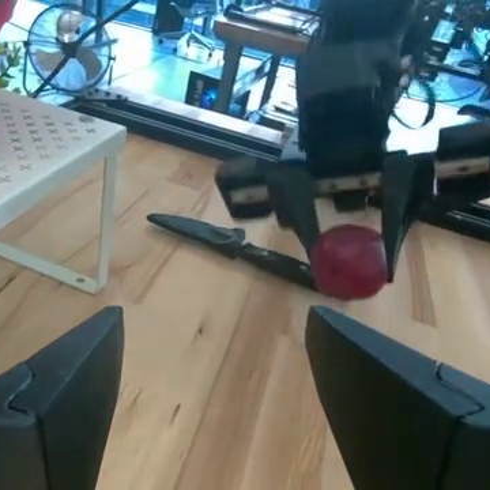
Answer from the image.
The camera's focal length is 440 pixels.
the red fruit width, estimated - 40 mm
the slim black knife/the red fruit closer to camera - the red fruit
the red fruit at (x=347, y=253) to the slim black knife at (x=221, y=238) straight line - 183 mm
